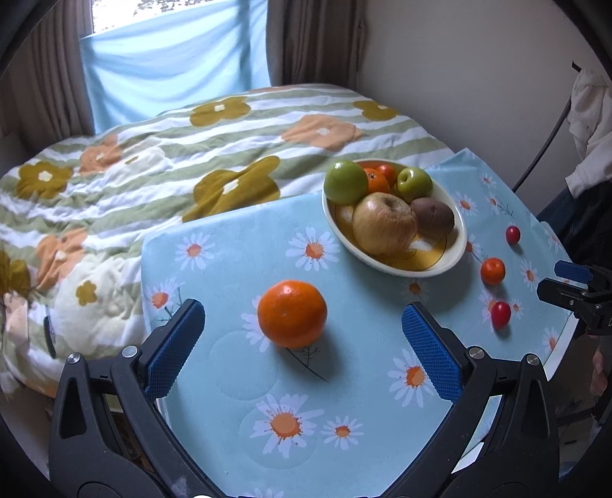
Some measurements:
If the picture were gradually cropped from its left side, which of the large tangerine at [292, 313] or the small tangerine at [492, 271] would survive longer? Answer: The small tangerine
Counting pixel columns from the left edge, does the small tangerine at [492, 271] sit in a higher-numbered column than the large tangerine at [292, 313]? Answer: Yes
Once the photo is flipped left to right, which side of the frame holds the white bowl at [451, 264], right or left? Answer: Left
